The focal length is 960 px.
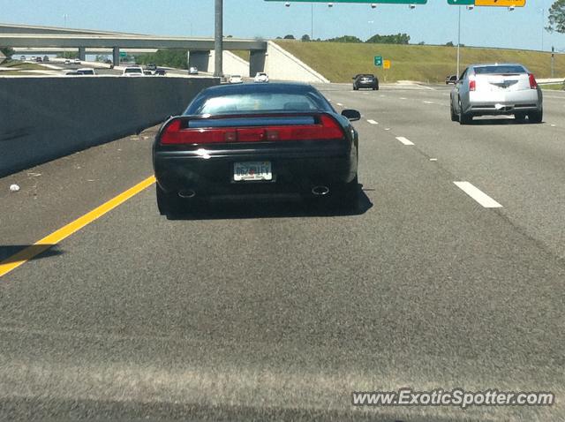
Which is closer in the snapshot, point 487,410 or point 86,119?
point 487,410

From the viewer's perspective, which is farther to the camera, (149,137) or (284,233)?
(149,137)

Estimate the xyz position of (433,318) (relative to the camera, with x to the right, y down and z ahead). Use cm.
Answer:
(83, 59, 525)

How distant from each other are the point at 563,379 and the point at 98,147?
1430cm

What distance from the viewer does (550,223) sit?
27.7 ft

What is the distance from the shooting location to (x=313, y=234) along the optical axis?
8.10 m

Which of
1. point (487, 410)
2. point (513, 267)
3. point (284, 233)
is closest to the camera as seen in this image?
point (487, 410)

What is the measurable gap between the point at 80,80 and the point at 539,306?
42.8ft

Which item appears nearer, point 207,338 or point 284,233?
point 207,338

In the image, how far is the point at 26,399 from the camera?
401 centimetres

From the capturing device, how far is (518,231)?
8.04m

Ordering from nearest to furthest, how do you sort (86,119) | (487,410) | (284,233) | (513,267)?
(487,410)
(513,267)
(284,233)
(86,119)

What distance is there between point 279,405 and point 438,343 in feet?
3.89

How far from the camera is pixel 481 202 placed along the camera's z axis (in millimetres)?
9852

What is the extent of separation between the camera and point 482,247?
7340 millimetres

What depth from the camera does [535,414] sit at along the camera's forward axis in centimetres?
376

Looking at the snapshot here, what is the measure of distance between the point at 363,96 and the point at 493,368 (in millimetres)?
51170

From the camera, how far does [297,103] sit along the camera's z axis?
9.29 m

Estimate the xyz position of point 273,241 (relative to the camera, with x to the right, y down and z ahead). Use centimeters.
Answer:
(-8, 25, 776)

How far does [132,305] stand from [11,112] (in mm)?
8272

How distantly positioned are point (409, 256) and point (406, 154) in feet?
29.5

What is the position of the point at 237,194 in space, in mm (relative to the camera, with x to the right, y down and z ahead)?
(-414, -149, 8727)

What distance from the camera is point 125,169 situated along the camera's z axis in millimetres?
13930
